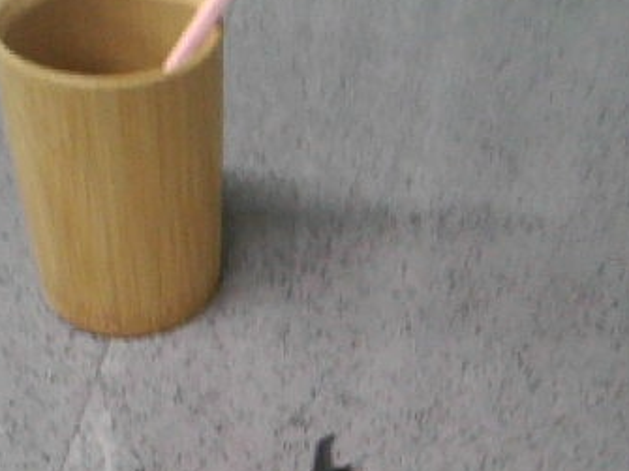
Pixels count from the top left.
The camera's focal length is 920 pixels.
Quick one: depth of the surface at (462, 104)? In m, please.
0.524 m
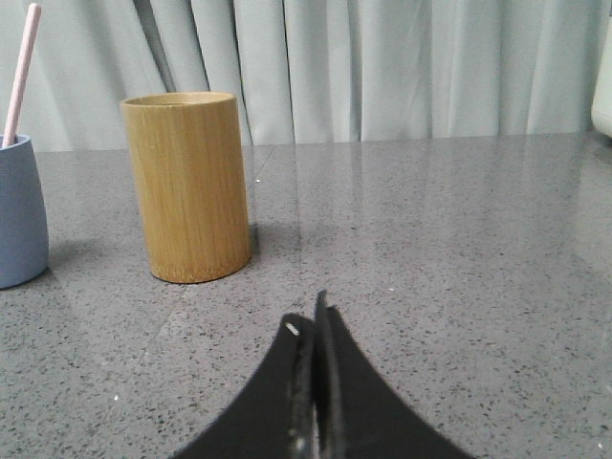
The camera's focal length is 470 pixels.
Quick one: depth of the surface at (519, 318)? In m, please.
0.287 m
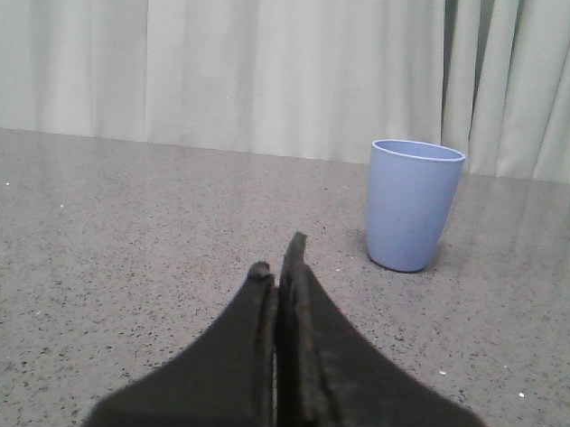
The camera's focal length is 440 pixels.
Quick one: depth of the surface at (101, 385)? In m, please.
0.233 m
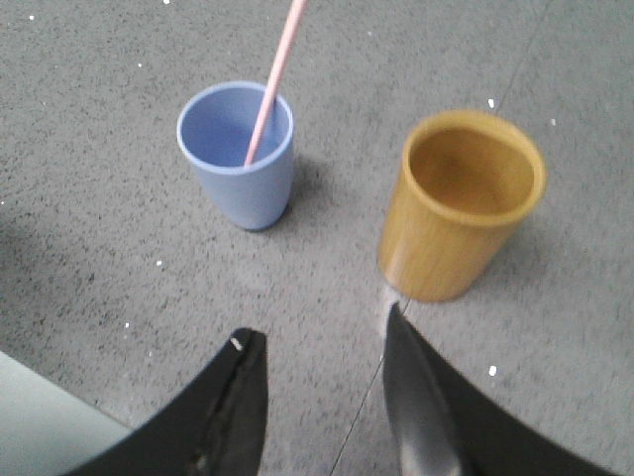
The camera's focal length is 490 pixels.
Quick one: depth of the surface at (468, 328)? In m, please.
0.369 m
